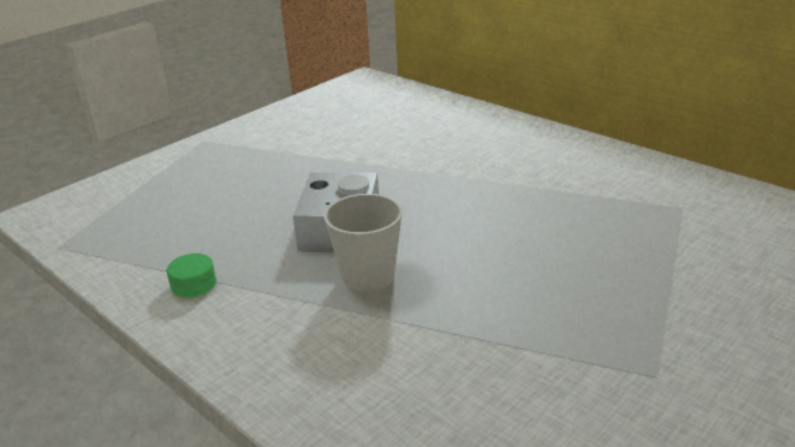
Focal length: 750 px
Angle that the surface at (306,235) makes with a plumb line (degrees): 0
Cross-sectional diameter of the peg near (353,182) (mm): 37
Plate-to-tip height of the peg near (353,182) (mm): 8
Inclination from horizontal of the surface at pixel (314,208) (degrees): 1
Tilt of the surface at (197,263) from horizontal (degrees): 0
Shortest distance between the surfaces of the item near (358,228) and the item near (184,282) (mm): 132
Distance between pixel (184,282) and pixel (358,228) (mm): 192
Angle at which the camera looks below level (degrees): 32
